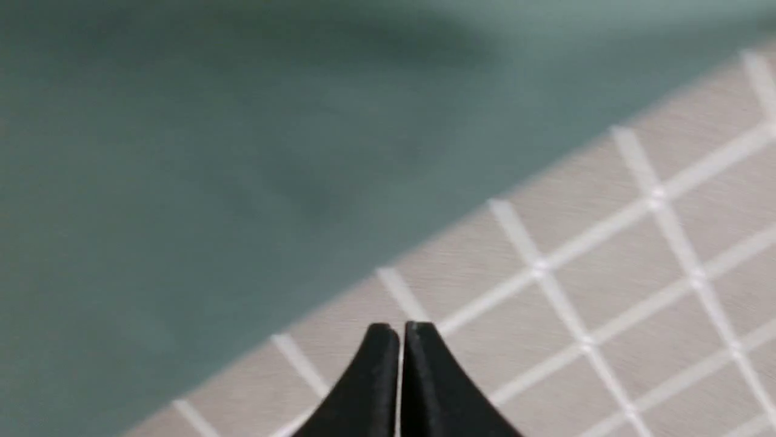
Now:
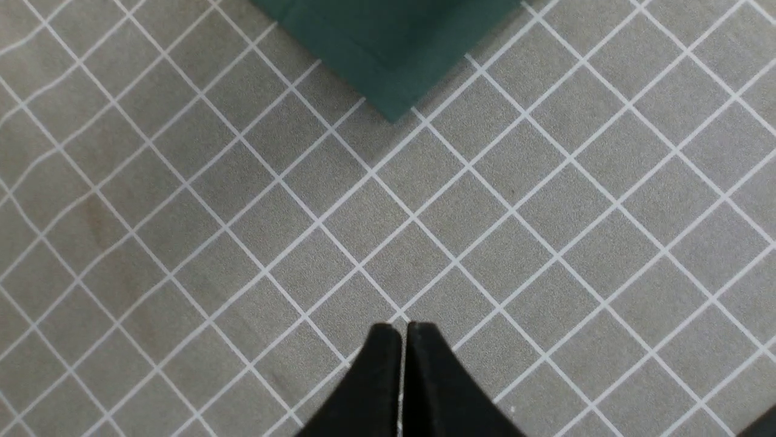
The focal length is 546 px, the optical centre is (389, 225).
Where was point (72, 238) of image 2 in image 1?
out of view
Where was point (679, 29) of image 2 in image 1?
out of view
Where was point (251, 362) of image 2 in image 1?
out of view
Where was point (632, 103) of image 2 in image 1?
out of view
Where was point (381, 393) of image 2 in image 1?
on the gripper
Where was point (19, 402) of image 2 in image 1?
out of view
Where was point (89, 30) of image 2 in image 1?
out of view
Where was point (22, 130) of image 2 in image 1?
out of view
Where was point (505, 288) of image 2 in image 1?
out of view
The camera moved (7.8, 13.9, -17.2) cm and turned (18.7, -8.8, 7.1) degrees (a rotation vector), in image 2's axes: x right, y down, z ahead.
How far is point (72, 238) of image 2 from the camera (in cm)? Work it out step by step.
Match in image 1: out of view, so can't triangulate
Depth by eye ≈ 36.7 cm
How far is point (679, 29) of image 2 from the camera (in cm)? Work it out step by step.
Match in image 1: out of view, so can't triangulate
Depth by eye ≈ 33.6 cm
